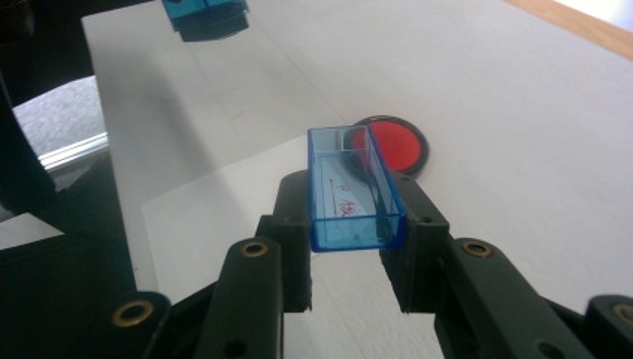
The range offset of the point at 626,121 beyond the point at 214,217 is 41 millimetres.
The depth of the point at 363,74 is 338 millimetres.
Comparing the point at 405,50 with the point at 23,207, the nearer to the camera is the point at 405,50.
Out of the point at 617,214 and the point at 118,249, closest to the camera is the point at 617,214.
